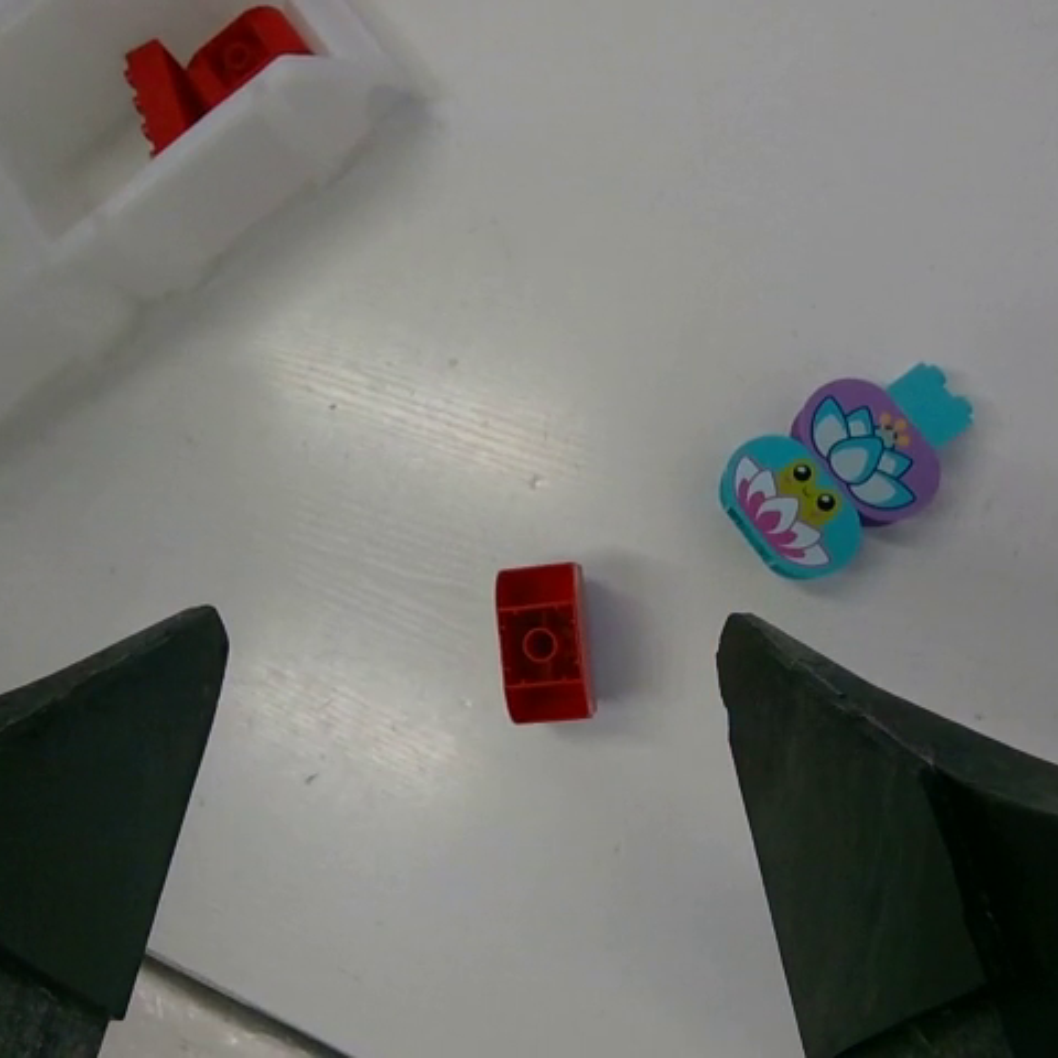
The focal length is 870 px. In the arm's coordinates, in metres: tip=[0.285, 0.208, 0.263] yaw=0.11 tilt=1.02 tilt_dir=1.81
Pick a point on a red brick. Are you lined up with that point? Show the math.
Red brick: at (545, 644)
Spot straight below the gripper: (607, 636)
Gap right in the image ≈ -0.018 m
Gap up in the image ≈ -0.003 m
Image right, in the arm's axes = (cos(yaw), sin(yaw)) = (cos(0.11), sin(0.11)) = (0.994, 0.110)
Image up, in the arm's axes = (-sin(yaw), cos(yaw)) = (-0.110, 0.994)
Move = gap right × image right + gap up × image up = -0.018 × (0.994, 0.110) + (-0.003) × (-0.110, 0.994) = (-0.018, -0.005) m
Target = tip + move = (0.285, 0.208) + (-0.018, -0.005) = (0.267, 0.203) m
Distance to move = √((-0.018)² + (-0.005)²) = 0.019 m
Lined up (within 0.02 m)? 0.019 < 0.02, so yes
